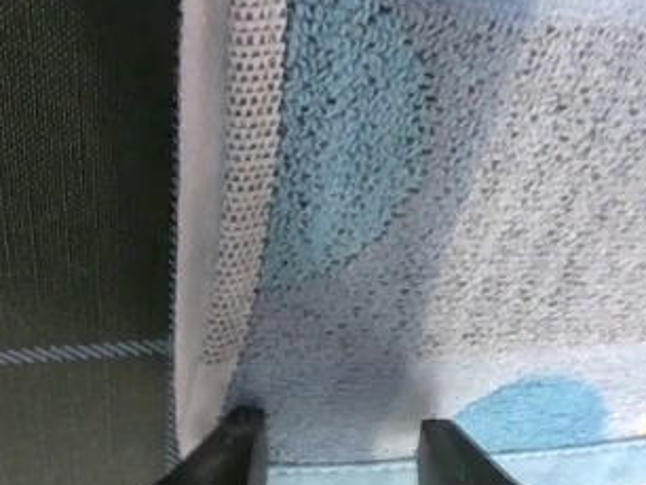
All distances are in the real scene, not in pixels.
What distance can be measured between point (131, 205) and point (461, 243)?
51mm

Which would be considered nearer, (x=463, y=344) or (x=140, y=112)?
(x=140, y=112)

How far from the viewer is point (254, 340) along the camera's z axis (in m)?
0.133

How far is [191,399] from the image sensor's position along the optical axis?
0.455ft

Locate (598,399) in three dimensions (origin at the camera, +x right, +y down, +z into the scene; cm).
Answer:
(5.6, 3.2, 16.3)

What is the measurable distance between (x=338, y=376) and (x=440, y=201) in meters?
0.036

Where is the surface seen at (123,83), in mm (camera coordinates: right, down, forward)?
(-26, -20, 111)

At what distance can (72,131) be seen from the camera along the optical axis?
0.370ft

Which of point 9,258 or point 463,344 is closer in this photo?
point 9,258

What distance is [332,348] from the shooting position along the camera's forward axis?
0.138 metres

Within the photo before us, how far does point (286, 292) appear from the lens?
0.425 feet

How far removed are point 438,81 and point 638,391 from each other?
8.7 centimetres

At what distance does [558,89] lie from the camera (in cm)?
12.0

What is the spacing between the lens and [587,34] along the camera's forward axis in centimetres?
11.6

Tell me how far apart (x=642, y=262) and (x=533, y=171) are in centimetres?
3.3

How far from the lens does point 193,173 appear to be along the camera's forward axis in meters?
0.116

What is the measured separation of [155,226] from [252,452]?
3.9cm

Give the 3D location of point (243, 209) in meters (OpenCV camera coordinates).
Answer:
(-0.011, -0.004, 0.120)

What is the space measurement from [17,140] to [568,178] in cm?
8.0

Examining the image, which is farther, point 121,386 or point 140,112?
point 121,386

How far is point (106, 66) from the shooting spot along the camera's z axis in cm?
10.9
